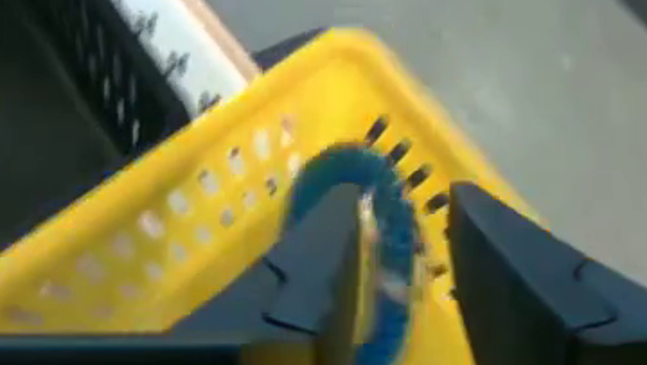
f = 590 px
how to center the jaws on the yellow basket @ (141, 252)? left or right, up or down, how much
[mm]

left: 58 mm; down: 16 mm

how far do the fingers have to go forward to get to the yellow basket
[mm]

12 mm

